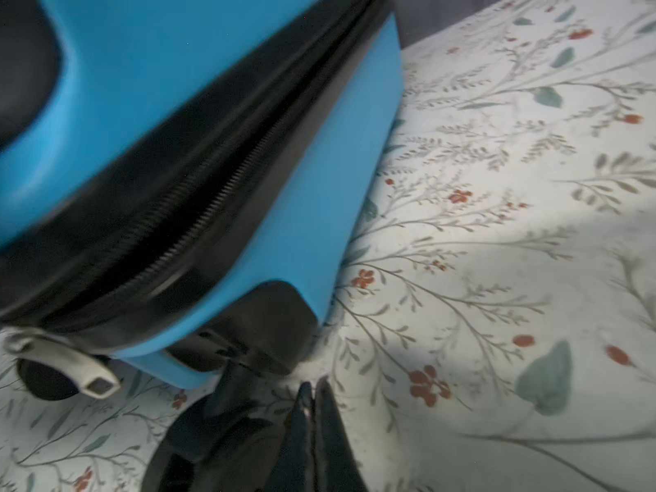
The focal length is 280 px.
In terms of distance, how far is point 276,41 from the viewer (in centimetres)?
12.6

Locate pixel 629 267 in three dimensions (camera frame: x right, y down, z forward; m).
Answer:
(0.141, 0.009, 0.136)

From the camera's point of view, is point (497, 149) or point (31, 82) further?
point (497, 149)

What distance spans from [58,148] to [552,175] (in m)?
0.244

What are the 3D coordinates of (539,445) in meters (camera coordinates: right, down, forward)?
(0.083, 0.074, 0.114)

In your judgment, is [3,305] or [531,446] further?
[531,446]

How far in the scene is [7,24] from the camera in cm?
6.1

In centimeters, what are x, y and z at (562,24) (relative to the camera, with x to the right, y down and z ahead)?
(22.9, -20.4, 27.6)

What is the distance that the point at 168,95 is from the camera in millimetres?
87

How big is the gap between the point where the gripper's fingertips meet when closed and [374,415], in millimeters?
66

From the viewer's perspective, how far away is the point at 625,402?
0.111 meters

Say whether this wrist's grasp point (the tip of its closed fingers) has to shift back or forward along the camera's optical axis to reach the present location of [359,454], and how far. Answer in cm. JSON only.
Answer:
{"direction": "forward", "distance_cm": 4.2}

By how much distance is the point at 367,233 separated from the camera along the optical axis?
0.224 metres

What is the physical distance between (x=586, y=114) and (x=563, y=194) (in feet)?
0.245

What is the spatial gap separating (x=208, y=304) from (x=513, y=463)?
13.4cm

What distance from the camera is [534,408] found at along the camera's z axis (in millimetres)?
121

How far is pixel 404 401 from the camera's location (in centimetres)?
14.3

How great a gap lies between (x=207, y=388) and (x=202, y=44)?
0.201 m

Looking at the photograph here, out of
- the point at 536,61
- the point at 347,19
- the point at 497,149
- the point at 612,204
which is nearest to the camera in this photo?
the point at 612,204

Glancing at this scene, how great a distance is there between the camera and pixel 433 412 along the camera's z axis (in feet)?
0.442

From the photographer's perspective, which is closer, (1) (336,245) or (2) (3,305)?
(2) (3,305)

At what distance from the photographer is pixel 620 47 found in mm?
223

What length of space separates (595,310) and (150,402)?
0.960ft

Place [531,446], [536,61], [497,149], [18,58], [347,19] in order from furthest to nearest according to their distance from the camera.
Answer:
[536,61], [497,149], [347,19], [531,446], [18,58]

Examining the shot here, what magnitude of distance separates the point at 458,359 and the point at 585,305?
62mm

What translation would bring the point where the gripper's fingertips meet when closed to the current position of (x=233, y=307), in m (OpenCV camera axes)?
(-0.034, -0.025, 0.018)

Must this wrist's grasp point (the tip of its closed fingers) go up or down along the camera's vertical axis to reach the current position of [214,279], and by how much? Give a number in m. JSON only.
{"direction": "up", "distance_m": 0.037}
